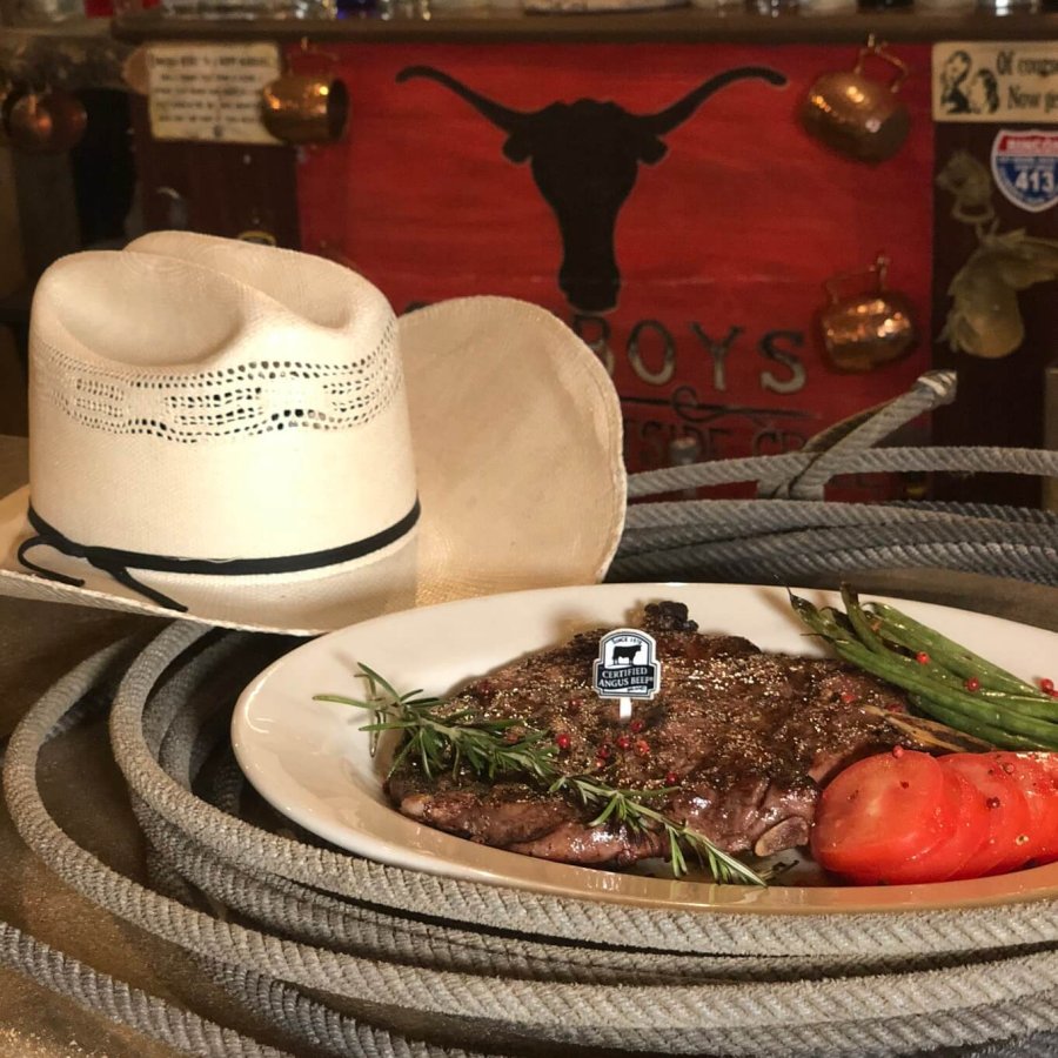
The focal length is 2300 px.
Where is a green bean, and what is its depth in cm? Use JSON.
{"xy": [950, 651], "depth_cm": 102.3}
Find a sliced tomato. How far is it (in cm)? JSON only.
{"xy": [883, 815], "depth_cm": 91.0}
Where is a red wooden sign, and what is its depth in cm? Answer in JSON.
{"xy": [633, 218], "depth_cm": 239.4}
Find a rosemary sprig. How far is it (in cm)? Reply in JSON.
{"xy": [529, 762], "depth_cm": 95.9}
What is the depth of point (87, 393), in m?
1.120
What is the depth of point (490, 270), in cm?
255.2
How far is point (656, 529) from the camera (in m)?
1.221
